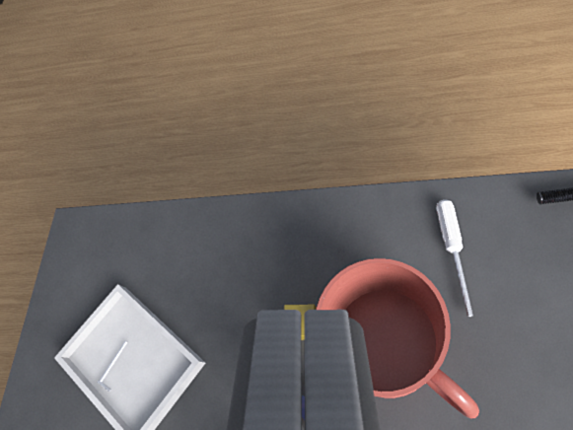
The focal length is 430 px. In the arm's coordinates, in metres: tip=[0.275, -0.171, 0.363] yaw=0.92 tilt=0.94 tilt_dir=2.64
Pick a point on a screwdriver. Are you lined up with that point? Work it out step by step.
Screwdriver: at (453, 243)
Going straight down, the gripper lands at: (374, 388)
Error right in the image ≈ 0.078 m
Error up in the image ≈ 0.116 m
Image right, in the arm's axes = (cos(yaw), sin(yaw)) = (cos(0.92), sin(0.92)) = (0.606, 0.796)
Image up, in the arm's axes = (-sin(yaw), cos(yaw)) = (-0.796, 0.606)
Move = error right × image right + error up × image up = 0.078 × (0.606, 0.796) + 0.116 × (-0.796, 0.606) = (-0.045, 0.132) m
New position = tip + move = (0.275, -0.171) + (-0.045, 0.132) = (0.230, -0.039) m
Length of the move = √((-0.045)² + 0.132²) = 0.139 m
Lined up (within 0.02 m)? 0.139 ≥ 0.02, so no
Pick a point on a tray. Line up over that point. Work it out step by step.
Tray: at (137, 367)
Going straight down, the gripper lands at: (374, 388)
Error right in the image ≈ -0.217 m
Error up in the image ≈ 0.021 m
Image right, in the arm's axes = (cos(yaw), sin(yaw)) = (cos(0.92), sin(0.92)) = (0.606, 0.796)
Image up, in the arm's axes = (-sin(yaw), cos(yaw)) = (-0.796, 0.606)
Move = error right × image right + error up × image up = -0.217 × (0.606, 0.796) + 0.021 × (-0.796, 0.606) = (-0.148, -0.160) m
New position = tip + move = (0.275, -0.171) + (-0.148, -0.160) = (0.127, -0.331) m
Length of the move = √((-0.148)² + (-0.160)²) = 0.218 m
Lined up already (within 0.02 m)? 0.218 ≥ 0.02, so no
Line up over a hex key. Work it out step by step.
Hex key: at (105, 374)
Going straight down, the gripper lands at: (374, 388)
Error right in the image ≈ -0.248 m
Error up in the image ≈ 0.015 m
Image right, in the arm's axes = (cos(yaw), sin(yaw)) = (cos(0.92), sin(0.92)) = (0.606, 0.796)
Image up, in the arm's axes = (-sin(yaw), cos(yaw)) = (-0.796, 0.606)
Move = error right × image right + error up × image up = -0.248 × (0.606, 0.796) + 0.015 × (-0.796, 0.606) = (-0.162, -0.188) m
New position = tip + move = (0.275, -0.171) + (-0.162, -0.188) = (0.113, -0.359) m
Length of the move = √((-0.162)² + (-0.188)²) = 0.248 m
Lined up already (within 0.02 m)? 0.248 ≥ 0.02, so no
